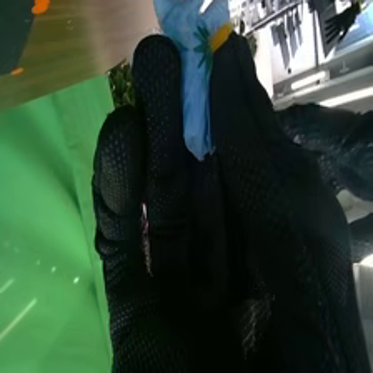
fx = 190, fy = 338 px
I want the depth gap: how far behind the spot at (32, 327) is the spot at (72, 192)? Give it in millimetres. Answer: 230 mm.
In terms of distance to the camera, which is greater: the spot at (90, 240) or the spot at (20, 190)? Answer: The spot at (90, 240).
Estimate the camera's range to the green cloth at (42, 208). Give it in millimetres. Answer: 1101 mm.
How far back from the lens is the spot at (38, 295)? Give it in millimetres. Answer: 1058 mm.
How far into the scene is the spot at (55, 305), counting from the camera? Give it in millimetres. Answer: 1123 mm.
